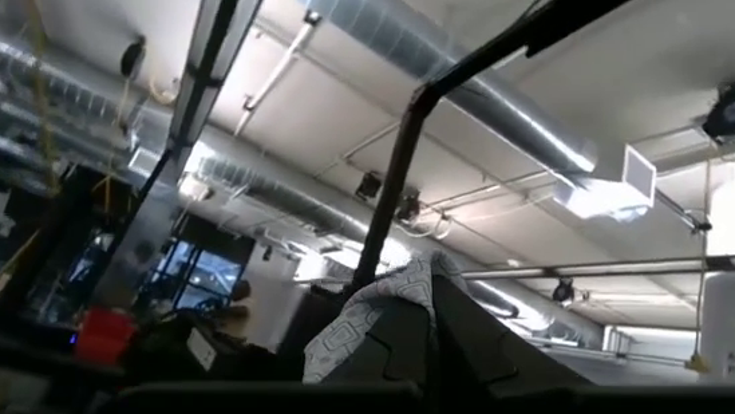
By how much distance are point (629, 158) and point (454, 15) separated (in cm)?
119.9

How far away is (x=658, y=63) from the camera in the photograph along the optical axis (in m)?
1.951

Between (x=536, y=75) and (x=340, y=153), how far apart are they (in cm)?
184.3

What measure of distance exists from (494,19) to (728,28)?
93.3cm

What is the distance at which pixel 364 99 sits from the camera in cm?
297.4

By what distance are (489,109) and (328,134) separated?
5.490ft

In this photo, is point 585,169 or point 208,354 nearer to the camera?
point 208,354

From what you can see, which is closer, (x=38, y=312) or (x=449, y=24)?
(x=38, y=312)

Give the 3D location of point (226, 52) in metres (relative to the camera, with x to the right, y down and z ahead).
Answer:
(-0.584, -0.640, 1.839)

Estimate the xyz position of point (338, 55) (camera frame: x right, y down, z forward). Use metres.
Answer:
(-0.177, -0.921, 2.685)

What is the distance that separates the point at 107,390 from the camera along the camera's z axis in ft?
3.144

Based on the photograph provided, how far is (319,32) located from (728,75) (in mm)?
2051

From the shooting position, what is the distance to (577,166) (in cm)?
229.3

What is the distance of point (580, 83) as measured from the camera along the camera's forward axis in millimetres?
2198

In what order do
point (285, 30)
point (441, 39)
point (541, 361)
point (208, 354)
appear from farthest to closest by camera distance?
point (285, 30) > point (441, 39) > point (208, 354) > point (541, 361)

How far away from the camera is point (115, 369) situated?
959 millimetres

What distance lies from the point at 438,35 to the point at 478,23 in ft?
0.912

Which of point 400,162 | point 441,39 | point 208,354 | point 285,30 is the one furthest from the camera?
point 285,30

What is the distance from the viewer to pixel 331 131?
3458mm

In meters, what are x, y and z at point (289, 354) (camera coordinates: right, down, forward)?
(-0.057, 0.108, 0.316)

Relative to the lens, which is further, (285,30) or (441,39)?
(285,30)

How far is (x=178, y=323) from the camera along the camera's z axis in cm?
49.8

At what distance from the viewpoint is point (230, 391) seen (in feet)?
0.111
